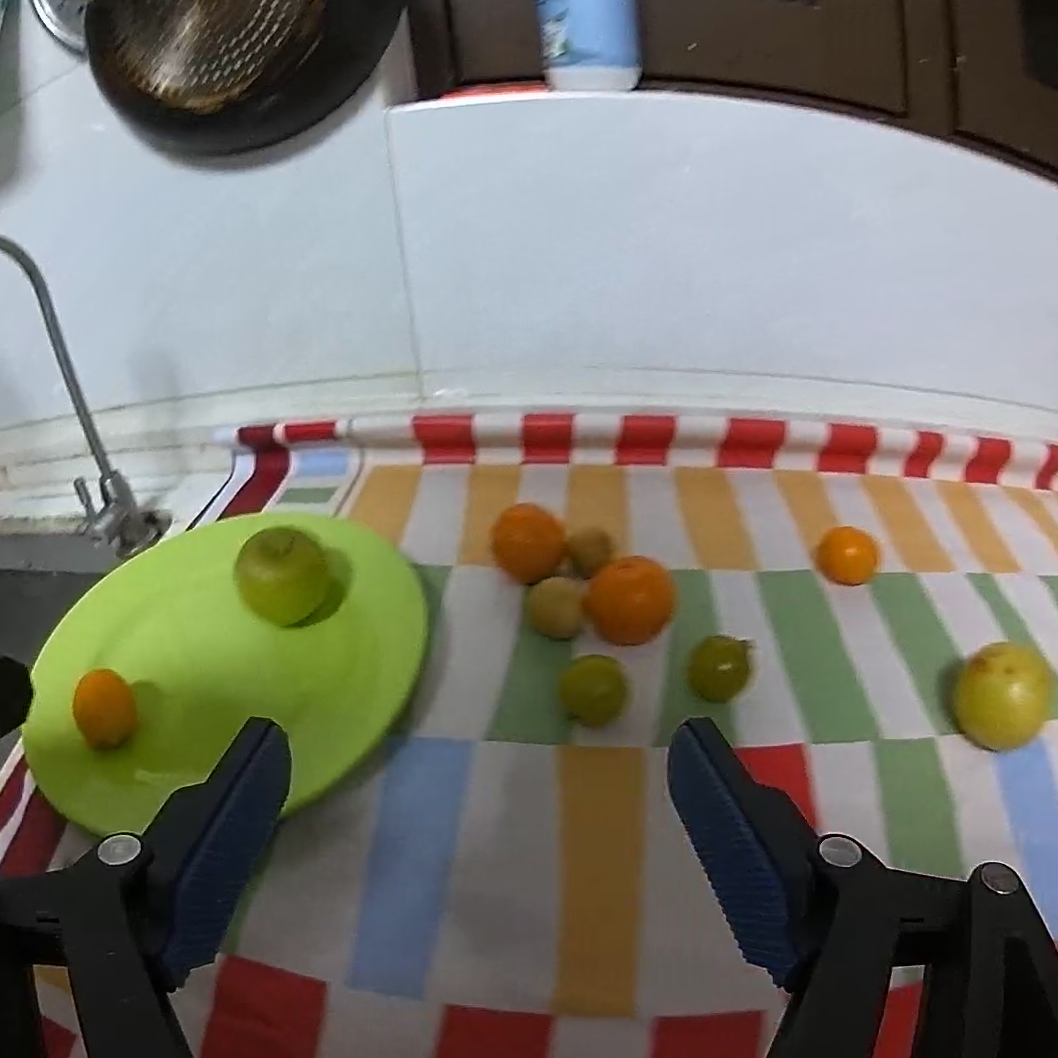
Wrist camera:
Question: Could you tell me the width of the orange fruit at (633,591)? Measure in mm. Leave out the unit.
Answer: 43

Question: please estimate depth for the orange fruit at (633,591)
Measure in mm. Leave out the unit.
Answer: 270

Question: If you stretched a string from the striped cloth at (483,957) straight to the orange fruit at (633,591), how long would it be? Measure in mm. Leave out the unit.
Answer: 166

